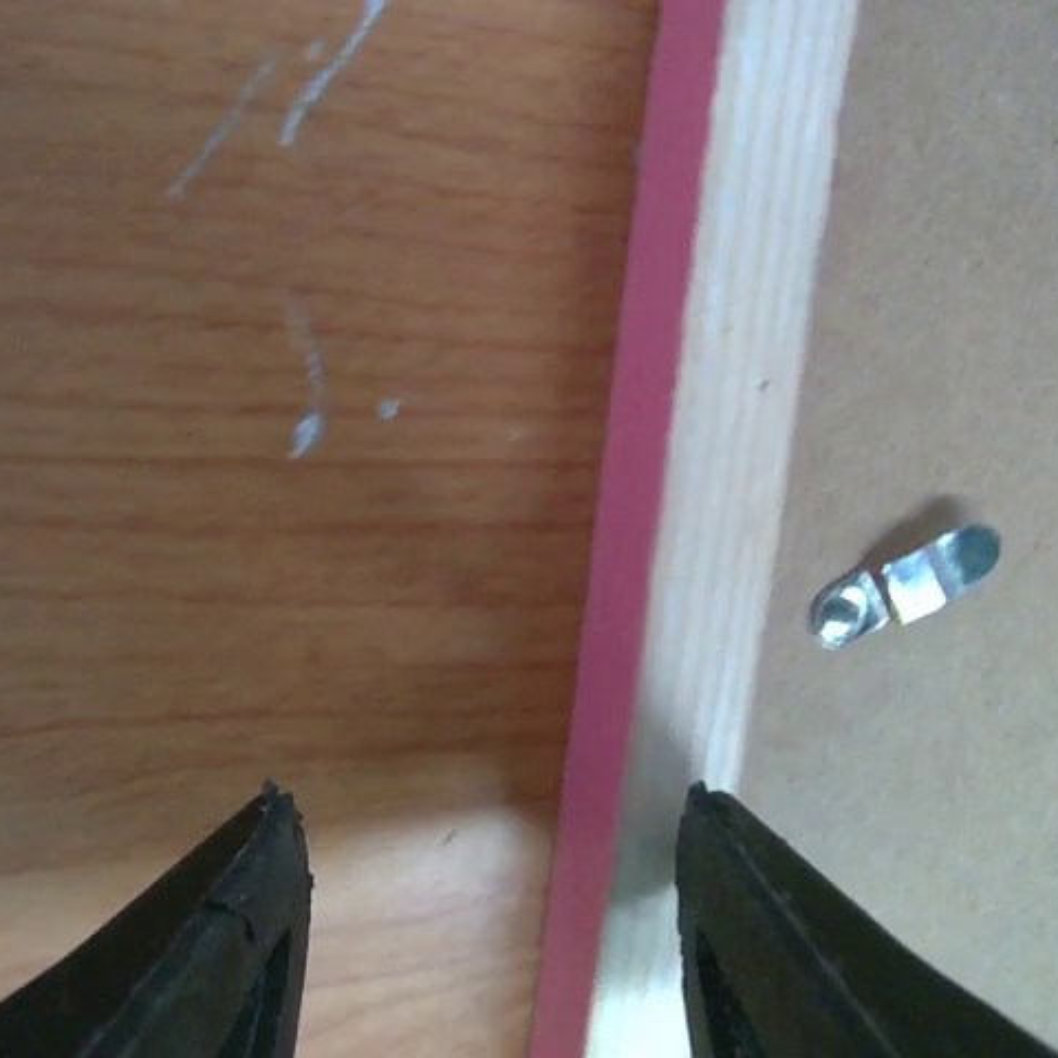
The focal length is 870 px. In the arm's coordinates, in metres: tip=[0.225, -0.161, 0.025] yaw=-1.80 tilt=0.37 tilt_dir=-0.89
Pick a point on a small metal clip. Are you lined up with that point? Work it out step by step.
Small metal clip: pixel (915, 585)
Where the gripper would land: (461, 780)
Offset right in the picture ≈ 0.060 m
Offset up in the picture ≈ 0.024 m
Picture right, in the arm's axes = (cos(yaw), sin(yaw)) = (cos(-1.80), sin(-1.80)) = (-0.227, -0.974)
Picture up, in the arm's axes = (-sin(yaw), cos(yaw)) = (0.974, -0.227)
Move = offset right × picture right + offset up × picture up = 0.060 × (-0.227, -0.974) + 0.024 × (0.974, -0.227) = (0.010, -0.064) m
Goal = tip + move = (0.225, -0.161) + (0.010, -0.064) = (0.235, -0.225) m
Length of the move = √(0.010² + (-0.064)²) = 0.065 m
Lined up (within 0.02 m)? 0.065 ≥ 0.02, so no
